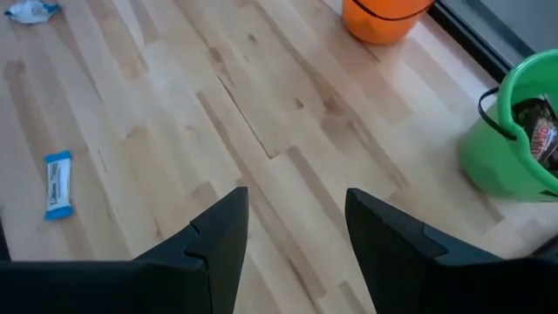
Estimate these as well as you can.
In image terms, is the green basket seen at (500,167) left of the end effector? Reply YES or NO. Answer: NO.
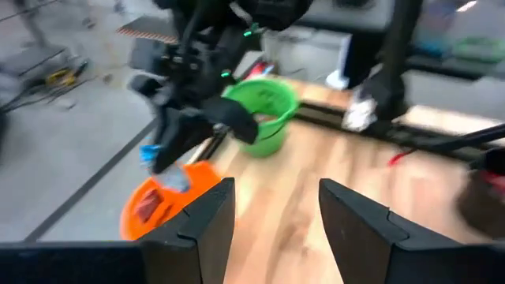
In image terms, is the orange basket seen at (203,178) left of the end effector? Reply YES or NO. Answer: YES.
